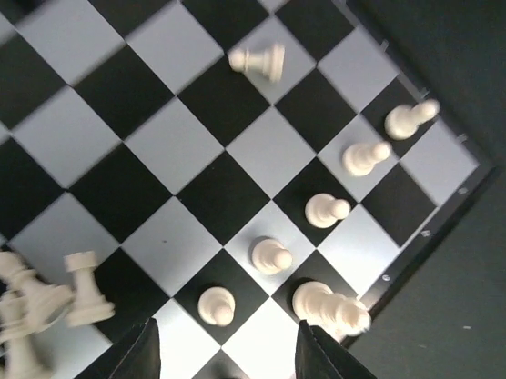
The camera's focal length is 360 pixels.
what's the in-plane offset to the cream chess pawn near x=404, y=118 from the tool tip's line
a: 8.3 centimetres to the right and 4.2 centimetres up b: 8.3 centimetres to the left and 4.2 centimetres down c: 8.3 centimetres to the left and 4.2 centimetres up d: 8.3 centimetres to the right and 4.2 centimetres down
a: 8.3 centimetres to the right and 4.2 centimetres up
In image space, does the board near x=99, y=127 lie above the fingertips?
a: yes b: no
a: yes
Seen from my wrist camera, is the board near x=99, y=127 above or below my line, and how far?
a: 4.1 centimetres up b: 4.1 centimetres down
a: 4.1 centimetres up
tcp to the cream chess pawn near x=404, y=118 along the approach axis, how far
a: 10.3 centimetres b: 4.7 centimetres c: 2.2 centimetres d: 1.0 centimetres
a: 10.3 centimetres
